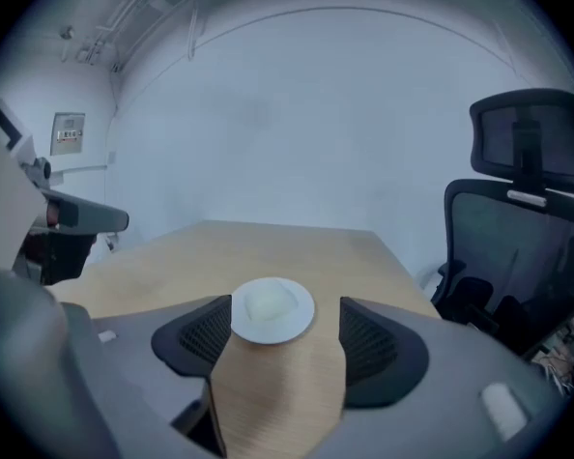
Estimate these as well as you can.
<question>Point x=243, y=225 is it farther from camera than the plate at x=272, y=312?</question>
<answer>Yes.</answer>
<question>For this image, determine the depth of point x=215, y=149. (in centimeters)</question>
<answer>74.8 centimeters.</answer>
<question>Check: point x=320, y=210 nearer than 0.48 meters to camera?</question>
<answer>No.</answer>
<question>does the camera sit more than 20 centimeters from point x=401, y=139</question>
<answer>Yes.</answer>
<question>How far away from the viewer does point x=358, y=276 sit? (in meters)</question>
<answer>0.324 meters.</answer>
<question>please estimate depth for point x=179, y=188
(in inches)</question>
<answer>35.3 inches.</answer>
